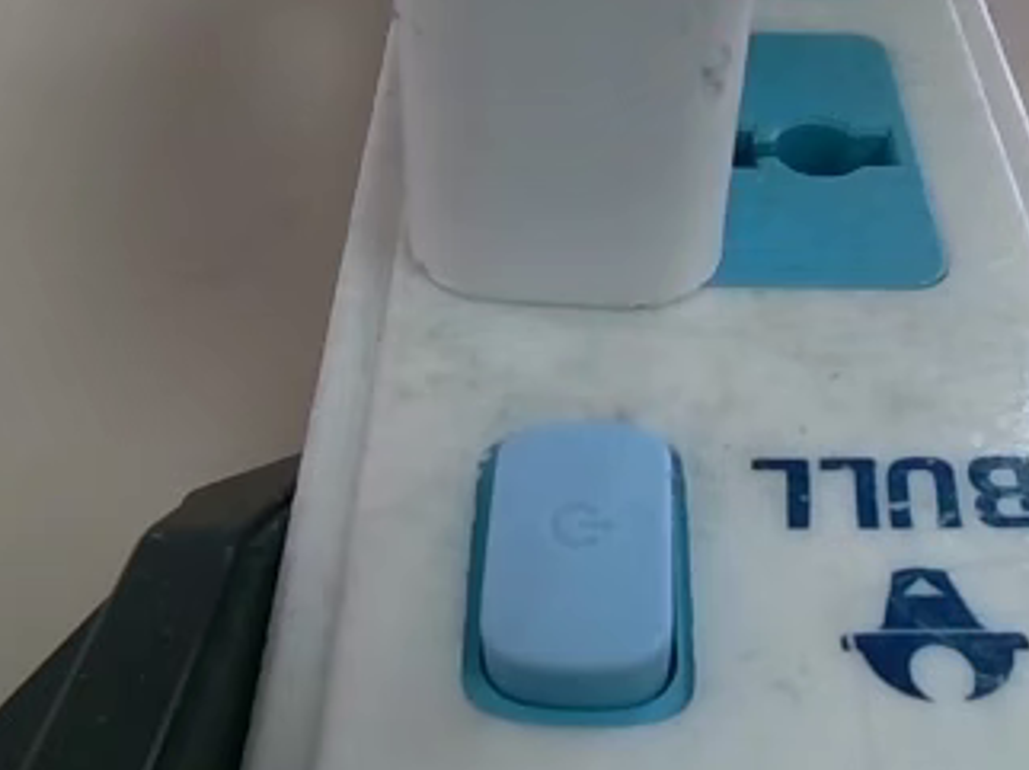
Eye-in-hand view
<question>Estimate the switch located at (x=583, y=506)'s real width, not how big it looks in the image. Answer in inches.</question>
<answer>Approximately 0.5 in.</answer>
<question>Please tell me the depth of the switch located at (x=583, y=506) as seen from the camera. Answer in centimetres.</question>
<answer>Approximately 7.7 cm.</answer>
